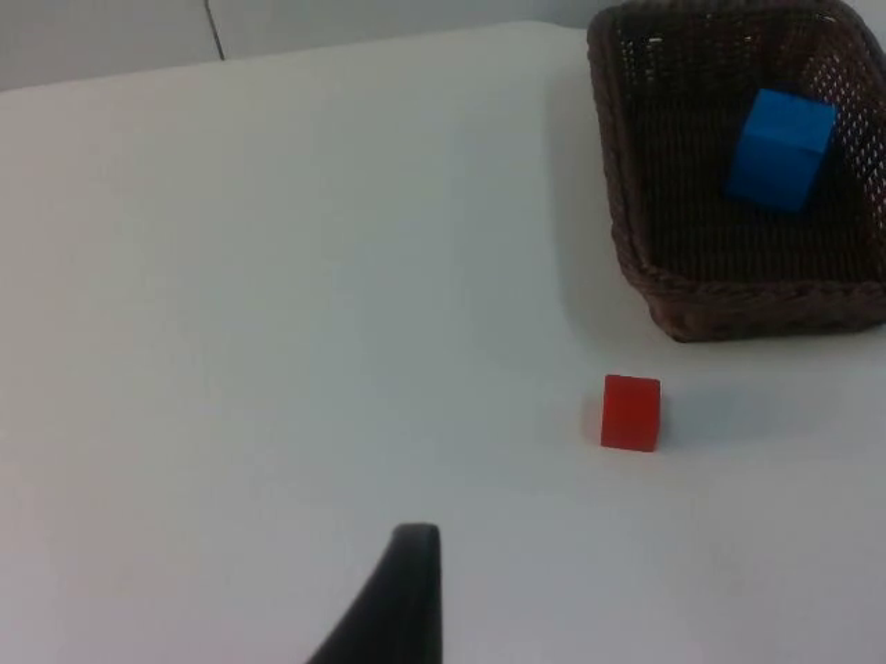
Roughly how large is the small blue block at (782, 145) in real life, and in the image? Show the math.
True span: about 6.8 cm
Edge pixels: (765, 205), (797, 97)
Span in pixels = sqrt((797 - 765)^2 + (205 - 97)^2) = 113 px
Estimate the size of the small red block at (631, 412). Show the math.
True span: about 3.9 cm
Edge pixels: (629, 450), (634, 378)
Span in pixels = sqrt((634 - 629)^2 + (450 - 378)^2) = 72 px
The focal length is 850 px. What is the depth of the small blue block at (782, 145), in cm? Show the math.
Distance = focal length * true span / span in pixels = 850 * 6.8 / 113 = 51.2 cm
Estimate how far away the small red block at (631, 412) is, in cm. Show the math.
Distance = focal length * true span / span in pixels = 850 * 3.9 / 72 = 46.0 cm
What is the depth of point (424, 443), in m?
0.471
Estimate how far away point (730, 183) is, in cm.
55.2
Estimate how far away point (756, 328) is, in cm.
48.0
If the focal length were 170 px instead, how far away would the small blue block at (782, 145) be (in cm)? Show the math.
Distance = focal length * true span / span in pixels = 170 * 6.8 / 113 = 10.2 cm
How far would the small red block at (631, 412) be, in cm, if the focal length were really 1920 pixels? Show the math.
Distance = focal length * true span / span in pixels = 1920 * 3.9 / 72 = 104.0 cm
